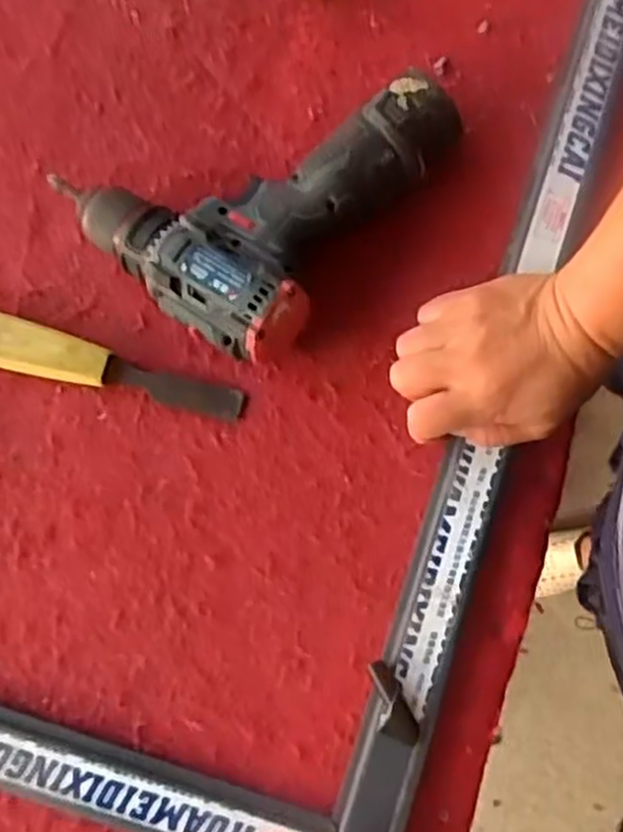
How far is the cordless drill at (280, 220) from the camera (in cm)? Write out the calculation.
Opposite edges: (81, 231), (461, 120)
Actual span ≈ 24.5 cm
Span in pixels = sqrt((461 - 81)^2 + (231 - 120)^2) = 396 px
Focal length ≈ 780 px
Depth = focal length * actual span / span in pixels = 780 * 24.5 / 396 = 48.3 cm
